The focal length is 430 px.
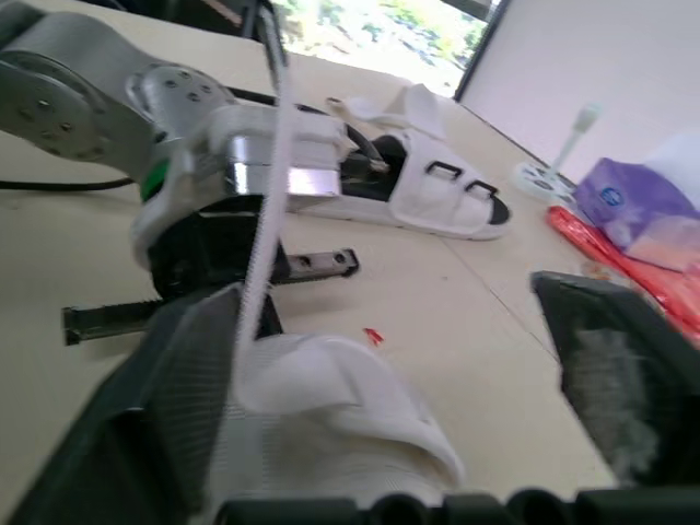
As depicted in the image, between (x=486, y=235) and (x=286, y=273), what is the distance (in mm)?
283

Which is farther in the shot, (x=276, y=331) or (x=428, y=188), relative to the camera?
(x=428, y=188)

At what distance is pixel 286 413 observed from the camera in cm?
12.8

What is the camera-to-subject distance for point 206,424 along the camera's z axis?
0.076 meters

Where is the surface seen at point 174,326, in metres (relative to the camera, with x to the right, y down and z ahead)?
(-0.031, 0.011, 0.074)

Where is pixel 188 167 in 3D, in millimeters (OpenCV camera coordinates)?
(-59, -34, 152)

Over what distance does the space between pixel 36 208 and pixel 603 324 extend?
288 millimetres

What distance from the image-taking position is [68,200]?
259mm

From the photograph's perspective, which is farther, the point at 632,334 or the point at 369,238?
the point at 369,238

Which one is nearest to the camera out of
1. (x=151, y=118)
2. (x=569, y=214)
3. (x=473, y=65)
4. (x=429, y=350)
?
(x=151, y=118)

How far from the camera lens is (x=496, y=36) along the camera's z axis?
95.2 centimetres

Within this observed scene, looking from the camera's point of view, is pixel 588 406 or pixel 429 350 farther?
pixel 429 350

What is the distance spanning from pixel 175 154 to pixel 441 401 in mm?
188

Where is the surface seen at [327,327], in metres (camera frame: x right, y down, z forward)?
(-0.015, 0.038, 0.256)

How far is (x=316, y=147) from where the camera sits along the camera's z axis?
147mm

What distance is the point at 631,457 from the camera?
6.9 cm

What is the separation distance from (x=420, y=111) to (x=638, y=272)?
0.283 meters

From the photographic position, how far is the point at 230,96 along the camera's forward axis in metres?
0.226

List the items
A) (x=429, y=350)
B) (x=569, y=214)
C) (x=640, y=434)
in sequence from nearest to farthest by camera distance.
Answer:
(x=640, y=434), (x=429, y=350), (x=569, y=214)

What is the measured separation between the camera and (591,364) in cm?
7.9

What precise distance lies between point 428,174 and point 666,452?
1.028 ft

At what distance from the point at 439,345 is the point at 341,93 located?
44.1 centimetres

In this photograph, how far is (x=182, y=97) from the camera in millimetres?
204
